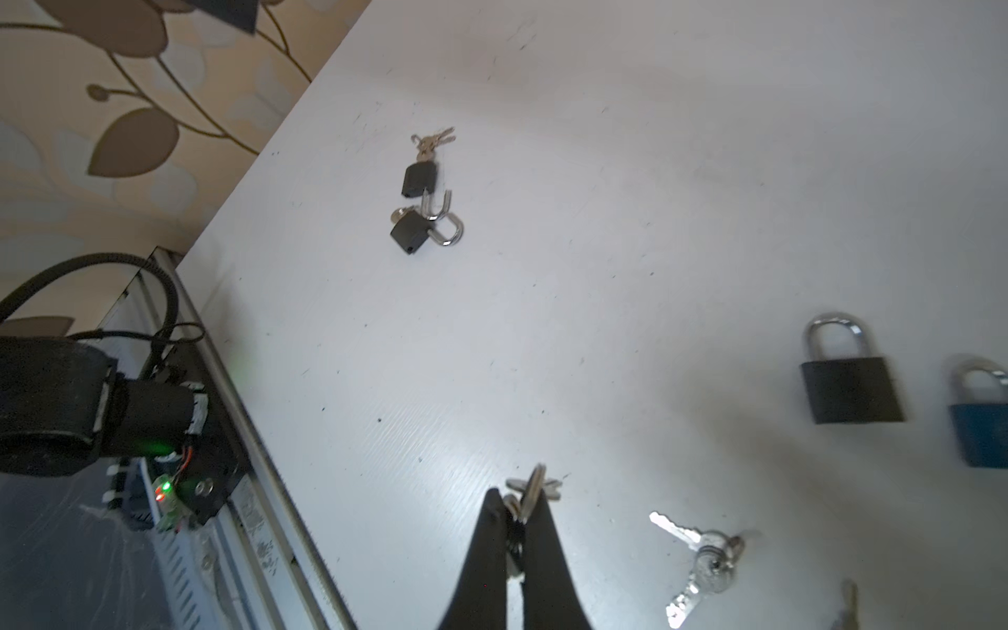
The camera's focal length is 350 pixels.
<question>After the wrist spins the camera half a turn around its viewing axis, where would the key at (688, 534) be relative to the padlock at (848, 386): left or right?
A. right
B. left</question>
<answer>A</answer>
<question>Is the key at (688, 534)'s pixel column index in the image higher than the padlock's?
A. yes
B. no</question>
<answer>B</answer>
